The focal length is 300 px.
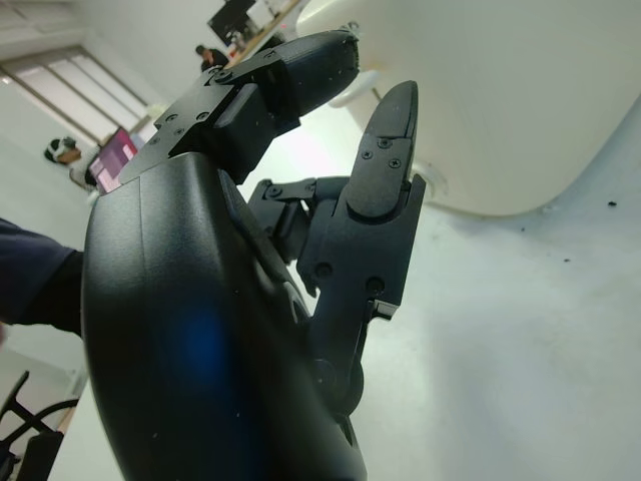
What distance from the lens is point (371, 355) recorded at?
7.15 inches

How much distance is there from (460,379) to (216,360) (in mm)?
138

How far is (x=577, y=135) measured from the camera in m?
0.15

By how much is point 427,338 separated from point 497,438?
53mm

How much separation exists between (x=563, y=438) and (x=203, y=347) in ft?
0.47

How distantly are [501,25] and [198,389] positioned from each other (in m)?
0.16

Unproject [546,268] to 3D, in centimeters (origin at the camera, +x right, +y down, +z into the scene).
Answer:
(11.9, 1.8, 15.1)

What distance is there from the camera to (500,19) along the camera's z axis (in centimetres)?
11.5

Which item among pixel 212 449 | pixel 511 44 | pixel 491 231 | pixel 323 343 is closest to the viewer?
pixel 212 449

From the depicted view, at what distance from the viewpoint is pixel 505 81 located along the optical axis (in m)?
0.13

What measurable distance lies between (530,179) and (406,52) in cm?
9.4

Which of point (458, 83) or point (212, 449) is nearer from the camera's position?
point (212, 449)

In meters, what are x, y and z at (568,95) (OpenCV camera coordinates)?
(0.117, -0.063, 0.134)

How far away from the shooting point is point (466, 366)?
147 mm

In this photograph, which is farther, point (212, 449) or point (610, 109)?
point (610, 109)

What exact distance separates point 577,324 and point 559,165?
79mm

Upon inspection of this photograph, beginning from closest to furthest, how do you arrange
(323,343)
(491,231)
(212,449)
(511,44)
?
(212,449)
(323,343)
(511,44)
(491,231)

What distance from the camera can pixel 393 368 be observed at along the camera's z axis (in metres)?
0.17

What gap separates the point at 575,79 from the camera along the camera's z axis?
0.13 meters

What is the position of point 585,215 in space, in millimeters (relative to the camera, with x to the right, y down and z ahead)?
(143, -9, 154)

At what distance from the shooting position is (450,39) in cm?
12.1

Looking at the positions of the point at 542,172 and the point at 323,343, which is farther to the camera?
the point at 542,172

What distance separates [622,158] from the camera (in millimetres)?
158
